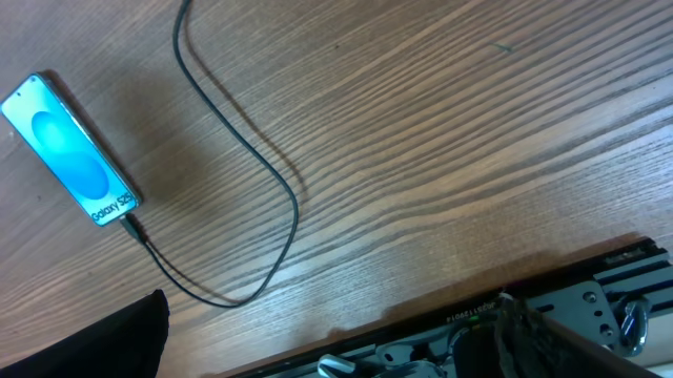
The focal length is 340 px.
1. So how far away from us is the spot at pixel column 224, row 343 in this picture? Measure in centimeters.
The depth is 40.5 cm.
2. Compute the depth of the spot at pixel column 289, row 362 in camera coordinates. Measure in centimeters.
Estimated at 38.9 cm.
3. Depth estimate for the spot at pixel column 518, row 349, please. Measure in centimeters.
Somewhere near 8.4 cm.
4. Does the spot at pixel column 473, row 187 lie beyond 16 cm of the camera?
yes
